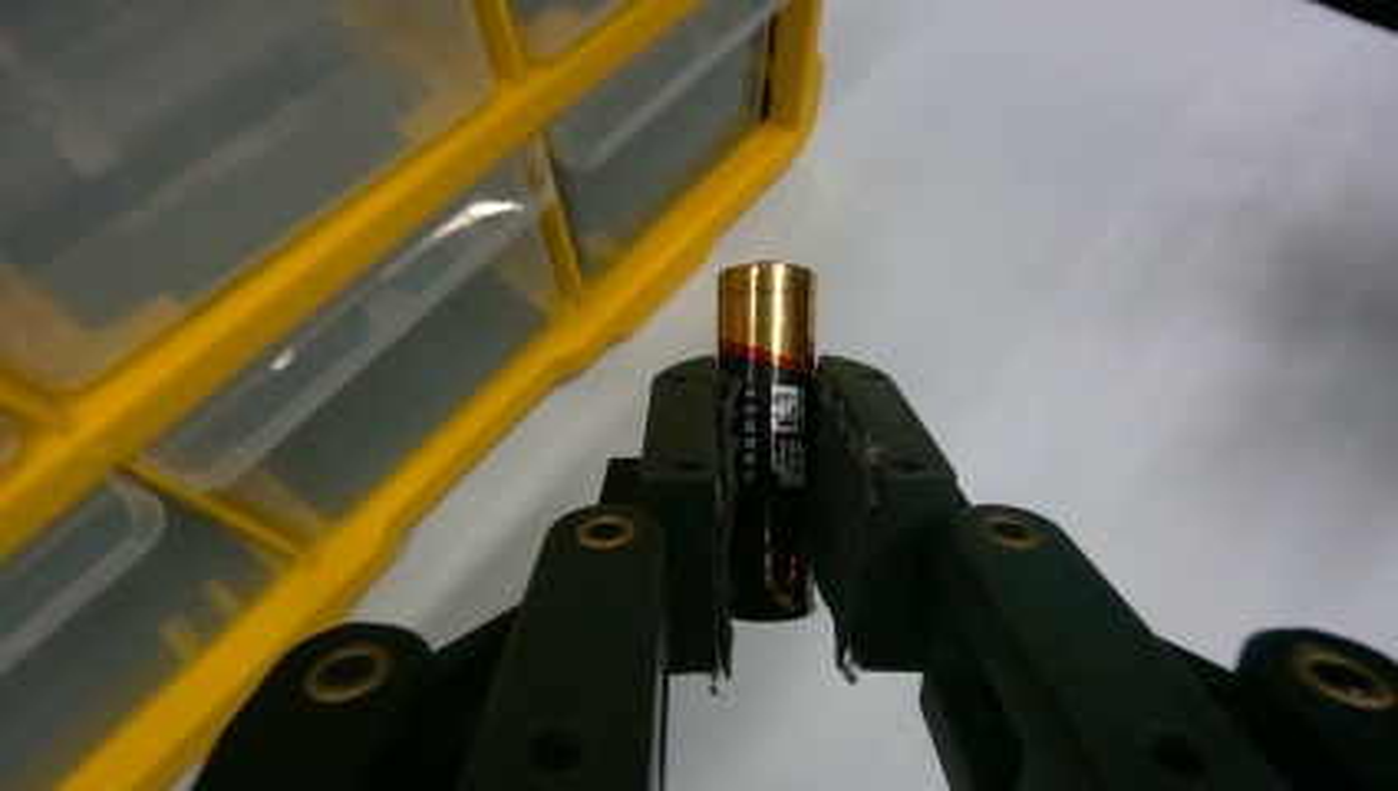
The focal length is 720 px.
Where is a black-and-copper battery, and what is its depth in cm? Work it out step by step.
Position in the image: (763, 288)
Opposite edges: (766, 262), (766, 617)
Size in pixels = 617 − 262 = 355 px
Real size ≈ 4.6 cm
Depth = focal length × real size ÷ size in pixels = 720 × 4.6 ÷ 355 = 9.3 cm
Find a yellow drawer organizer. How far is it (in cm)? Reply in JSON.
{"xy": [337, 238], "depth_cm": 15.8}
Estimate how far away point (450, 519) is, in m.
0.25
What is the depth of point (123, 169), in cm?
12.0
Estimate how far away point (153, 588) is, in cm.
17.5
